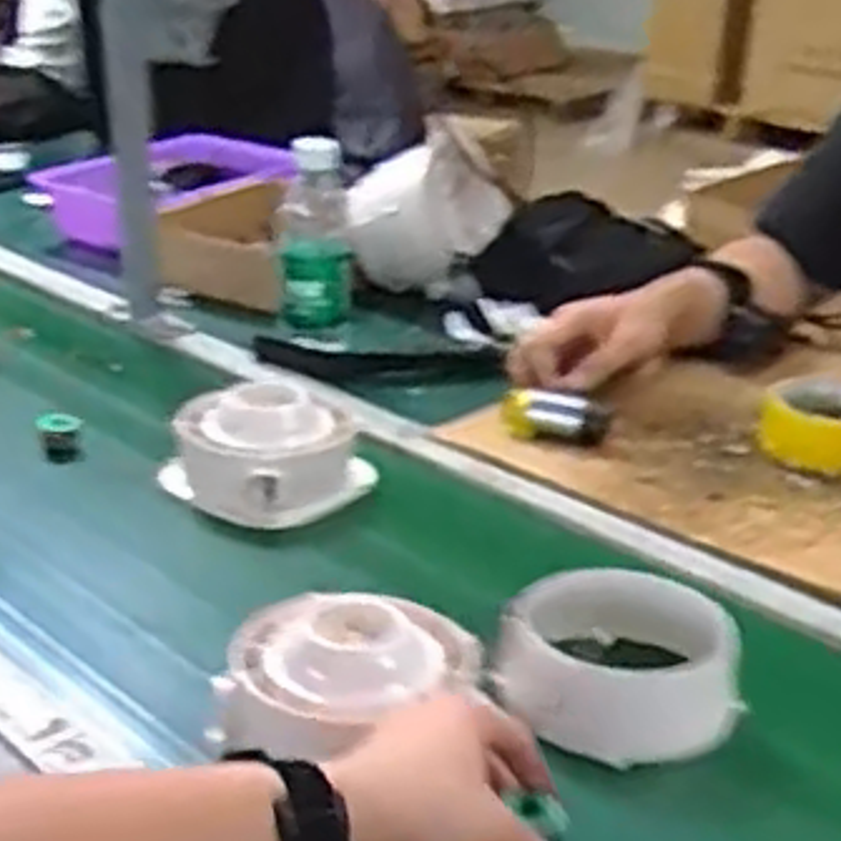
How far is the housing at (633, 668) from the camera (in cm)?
78.8
